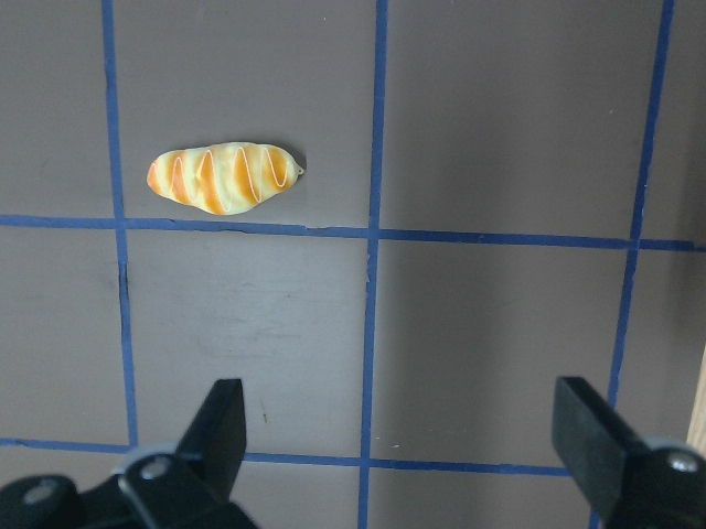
camera depth of the point at (448, 204) (inches)	18.6
the point at (206, 290) depth (inches)	19.6
est. distance the point at (544, 442) to the point at (640, 356) (inches)	5.0
